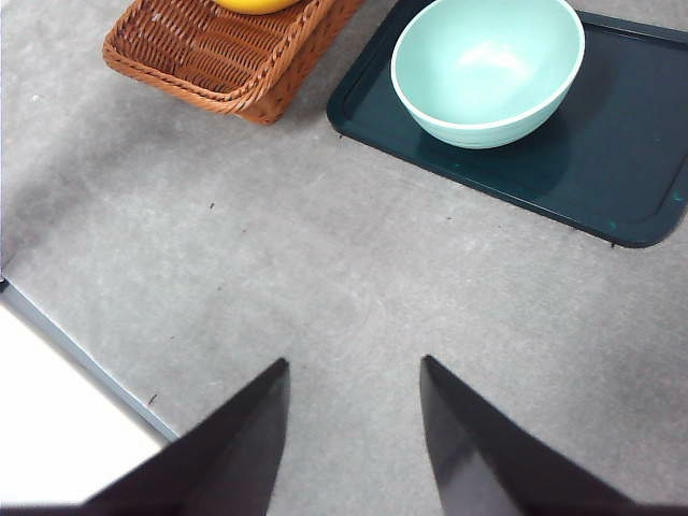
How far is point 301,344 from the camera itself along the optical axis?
1.095 feet

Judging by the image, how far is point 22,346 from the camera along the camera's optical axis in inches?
15.89

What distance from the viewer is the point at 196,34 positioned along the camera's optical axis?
0.48 m

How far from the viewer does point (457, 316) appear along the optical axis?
0.31 metres

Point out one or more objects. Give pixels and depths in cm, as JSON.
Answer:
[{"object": "bowl", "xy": [488, 66], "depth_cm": 36.7}]

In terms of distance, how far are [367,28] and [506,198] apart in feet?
0.70

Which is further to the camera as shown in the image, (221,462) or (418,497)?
(418,497)

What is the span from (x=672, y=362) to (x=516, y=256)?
0.338ft

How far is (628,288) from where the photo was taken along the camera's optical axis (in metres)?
0.29

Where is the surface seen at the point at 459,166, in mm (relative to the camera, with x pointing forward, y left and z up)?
(350, -77, 65)

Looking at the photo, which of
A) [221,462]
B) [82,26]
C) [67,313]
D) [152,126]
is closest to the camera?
[221,462]

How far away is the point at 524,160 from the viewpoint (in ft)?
1.11

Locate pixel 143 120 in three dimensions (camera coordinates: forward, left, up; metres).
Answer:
(0.469, 0.201, 0.131)

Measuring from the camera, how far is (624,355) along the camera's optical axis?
27.7 centimetres

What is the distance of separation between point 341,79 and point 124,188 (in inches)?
8.61

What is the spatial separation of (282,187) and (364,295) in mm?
120

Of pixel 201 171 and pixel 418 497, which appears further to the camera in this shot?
pixel 201 171

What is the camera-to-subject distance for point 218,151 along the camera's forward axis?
1.401 feet
